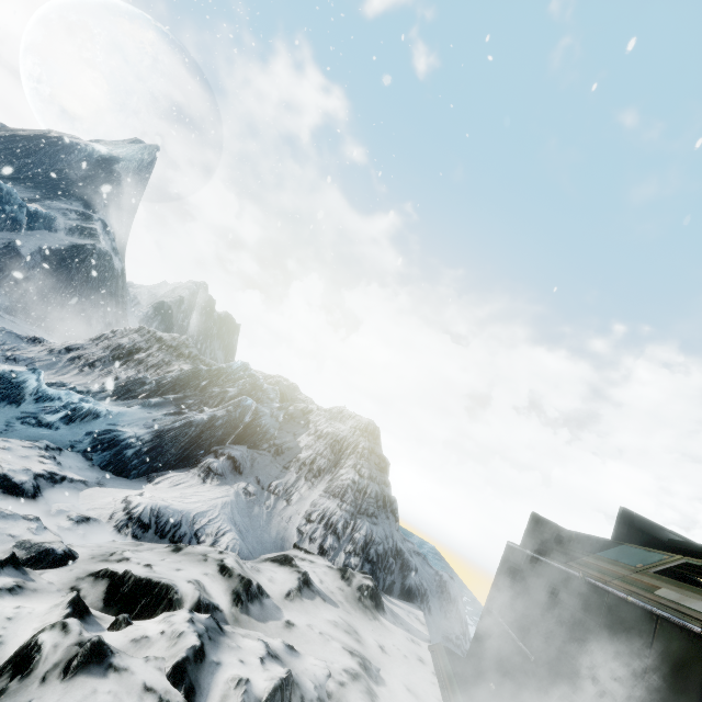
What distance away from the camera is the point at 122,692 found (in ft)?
10.2

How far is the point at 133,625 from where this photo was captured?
4086mm

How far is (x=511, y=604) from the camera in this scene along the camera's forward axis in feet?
22.8

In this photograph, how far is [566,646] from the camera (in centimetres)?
492

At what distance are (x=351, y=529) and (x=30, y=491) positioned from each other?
324 inches

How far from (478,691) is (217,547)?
5624 mm

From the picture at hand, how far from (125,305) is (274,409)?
4207cm

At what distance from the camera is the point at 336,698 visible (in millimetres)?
4566

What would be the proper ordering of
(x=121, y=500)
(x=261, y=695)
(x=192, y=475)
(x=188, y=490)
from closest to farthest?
(x=261, y=695) → (x=121, y=500) → (x=188, y=490) → (x=192, y=475)

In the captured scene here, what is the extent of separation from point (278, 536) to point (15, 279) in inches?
1441

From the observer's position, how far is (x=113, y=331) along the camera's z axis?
1967 cm

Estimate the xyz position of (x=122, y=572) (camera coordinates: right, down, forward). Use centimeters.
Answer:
(-339, 328, 521)

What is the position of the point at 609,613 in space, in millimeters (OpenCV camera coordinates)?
(3274, 3330, 4449)

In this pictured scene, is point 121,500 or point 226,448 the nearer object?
point 121,500

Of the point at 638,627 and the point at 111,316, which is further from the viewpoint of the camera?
the point at 111,316

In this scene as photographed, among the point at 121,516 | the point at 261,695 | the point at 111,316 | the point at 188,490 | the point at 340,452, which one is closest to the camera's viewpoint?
the point at 261,695

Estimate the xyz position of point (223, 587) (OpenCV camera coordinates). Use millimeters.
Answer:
(-2082, 3851, 5719)

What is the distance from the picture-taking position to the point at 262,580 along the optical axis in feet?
21.9

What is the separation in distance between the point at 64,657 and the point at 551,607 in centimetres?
650

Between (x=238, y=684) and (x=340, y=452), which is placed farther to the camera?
(x=340, y=452)

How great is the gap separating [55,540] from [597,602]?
8301 millimetres

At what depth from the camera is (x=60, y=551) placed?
5.45 meters

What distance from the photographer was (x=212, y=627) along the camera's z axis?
4.36m
